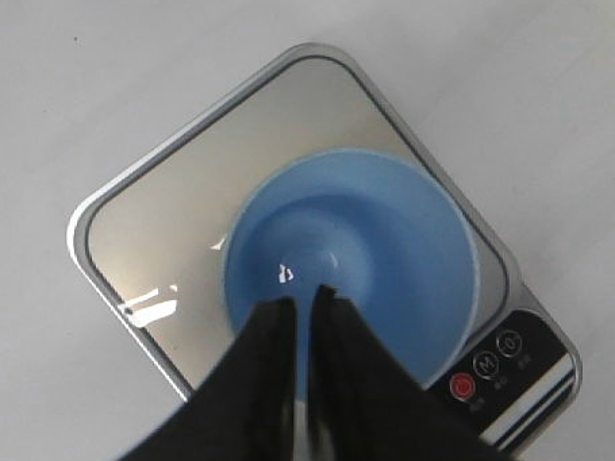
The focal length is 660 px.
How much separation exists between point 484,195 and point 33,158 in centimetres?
21.3

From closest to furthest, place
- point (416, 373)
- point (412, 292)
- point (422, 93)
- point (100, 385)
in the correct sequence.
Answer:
point (416, 373) < point (412, 292) < point (100, 385) < point (422, 93)

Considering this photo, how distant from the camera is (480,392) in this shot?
299 mm

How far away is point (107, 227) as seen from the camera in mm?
265

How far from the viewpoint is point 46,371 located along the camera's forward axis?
29.4 cm

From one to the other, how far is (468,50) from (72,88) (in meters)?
0.193

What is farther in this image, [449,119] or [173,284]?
[449,119]

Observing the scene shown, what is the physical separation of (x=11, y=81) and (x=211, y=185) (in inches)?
4.37

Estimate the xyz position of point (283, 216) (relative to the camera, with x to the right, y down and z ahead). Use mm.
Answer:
(-10, -6, 268)

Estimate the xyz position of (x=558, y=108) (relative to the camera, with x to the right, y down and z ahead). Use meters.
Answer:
(0.128, -0.062, 0.337)

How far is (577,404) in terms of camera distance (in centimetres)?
32.7

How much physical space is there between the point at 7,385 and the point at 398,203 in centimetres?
19.1

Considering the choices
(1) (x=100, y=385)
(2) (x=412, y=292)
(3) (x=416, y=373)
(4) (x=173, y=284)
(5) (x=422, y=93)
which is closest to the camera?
(3) (x=416, y=373)

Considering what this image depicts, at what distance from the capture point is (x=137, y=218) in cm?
26.6

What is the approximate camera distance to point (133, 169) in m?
0.269

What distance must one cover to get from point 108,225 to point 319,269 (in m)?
0.087

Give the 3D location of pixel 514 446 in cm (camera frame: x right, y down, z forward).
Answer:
(9.1, 9.5, 30.1)

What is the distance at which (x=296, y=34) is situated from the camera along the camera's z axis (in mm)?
318

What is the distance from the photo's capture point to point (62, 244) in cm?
29.8

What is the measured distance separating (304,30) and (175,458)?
278mm

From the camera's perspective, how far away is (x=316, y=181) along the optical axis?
0.705 feet

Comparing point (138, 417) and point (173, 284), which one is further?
point (138, 417)
